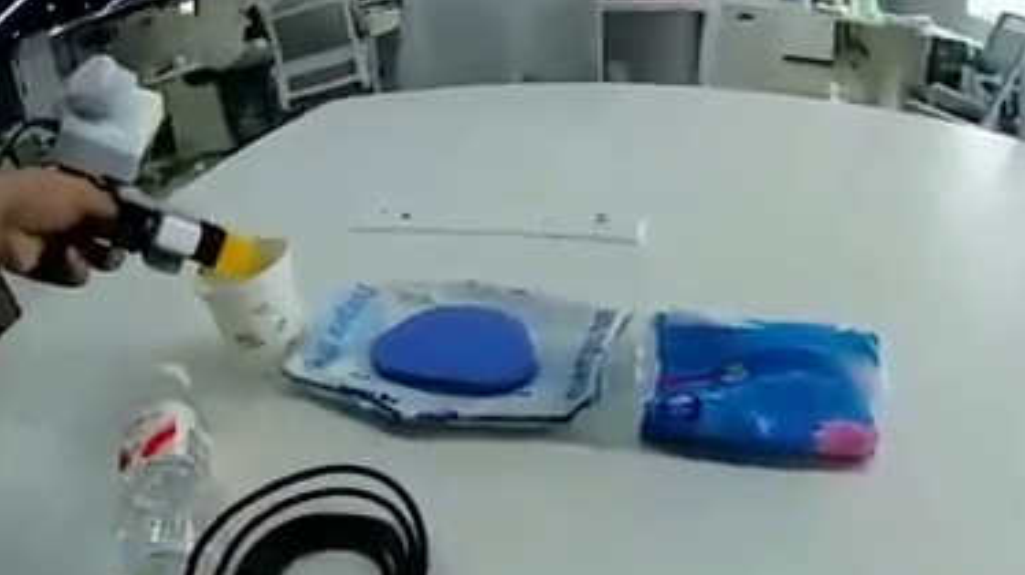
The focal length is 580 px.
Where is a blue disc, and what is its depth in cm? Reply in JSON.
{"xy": [445, 351], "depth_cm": 37.5}
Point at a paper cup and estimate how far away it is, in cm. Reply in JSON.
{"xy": [256, 310], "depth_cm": 36.1}
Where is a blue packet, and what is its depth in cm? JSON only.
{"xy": [768, 392], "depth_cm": 29.5}
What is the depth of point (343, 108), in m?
1.085
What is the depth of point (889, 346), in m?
0.360
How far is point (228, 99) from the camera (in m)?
3.209
